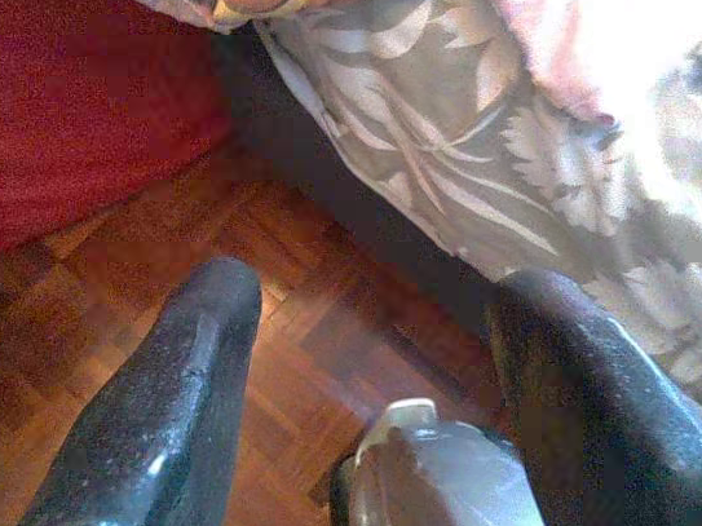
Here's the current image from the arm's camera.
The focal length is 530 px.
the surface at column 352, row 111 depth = 40.5 centimeters
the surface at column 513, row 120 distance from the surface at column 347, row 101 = 14.1 centimeters
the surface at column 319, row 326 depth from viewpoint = 65.0 centimeters
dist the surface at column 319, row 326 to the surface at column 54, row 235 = 36.5 centimeters
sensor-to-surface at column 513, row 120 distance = 30.6 centimeters
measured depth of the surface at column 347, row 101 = 39.9 centimeters
